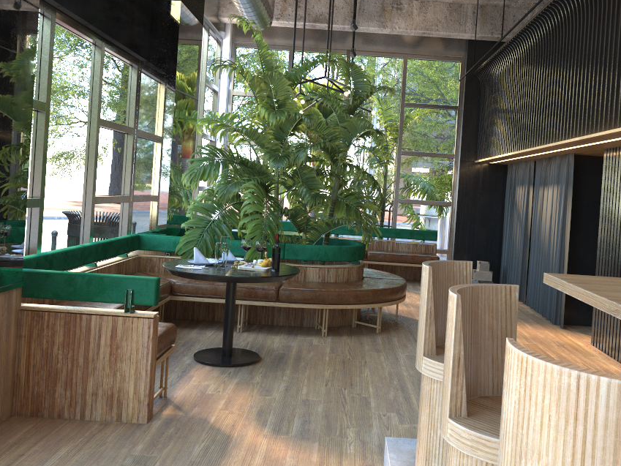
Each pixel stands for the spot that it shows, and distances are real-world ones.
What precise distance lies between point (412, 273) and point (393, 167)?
1.83 m

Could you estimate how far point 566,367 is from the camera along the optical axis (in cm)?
125

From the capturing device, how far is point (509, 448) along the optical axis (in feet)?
4.59

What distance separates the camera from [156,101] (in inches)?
267

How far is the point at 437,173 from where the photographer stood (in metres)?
10.9

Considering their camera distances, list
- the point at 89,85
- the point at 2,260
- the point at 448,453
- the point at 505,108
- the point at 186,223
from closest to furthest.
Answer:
the point at 448,453 < the point at 2,260 < the point at 89,85 < the point at 186,223 < the point at 505,108

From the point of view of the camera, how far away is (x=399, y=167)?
1083 centimetres

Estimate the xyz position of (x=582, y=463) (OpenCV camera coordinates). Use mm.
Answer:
(515, 435, 1223)

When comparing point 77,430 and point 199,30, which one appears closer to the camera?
point 77,430

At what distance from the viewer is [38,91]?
4816mm

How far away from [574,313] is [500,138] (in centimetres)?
269

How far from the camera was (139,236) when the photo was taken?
6.77 m

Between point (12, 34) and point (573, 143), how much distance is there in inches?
193

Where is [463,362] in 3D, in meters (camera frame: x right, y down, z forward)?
(0.50, 0.42, 2.12)

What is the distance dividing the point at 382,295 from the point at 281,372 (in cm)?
179

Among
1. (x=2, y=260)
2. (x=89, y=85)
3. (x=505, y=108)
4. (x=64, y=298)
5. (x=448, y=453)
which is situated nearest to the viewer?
(x=448, y=453)

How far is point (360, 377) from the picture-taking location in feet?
16.6

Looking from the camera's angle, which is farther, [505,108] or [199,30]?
[505,108]

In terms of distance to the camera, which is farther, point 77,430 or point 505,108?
point 505,108

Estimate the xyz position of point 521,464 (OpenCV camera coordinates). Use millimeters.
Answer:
(438, 480, 1349)

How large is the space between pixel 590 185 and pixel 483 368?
231 inches

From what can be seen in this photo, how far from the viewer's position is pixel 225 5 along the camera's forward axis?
10015 mm

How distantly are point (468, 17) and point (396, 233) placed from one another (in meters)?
3.64
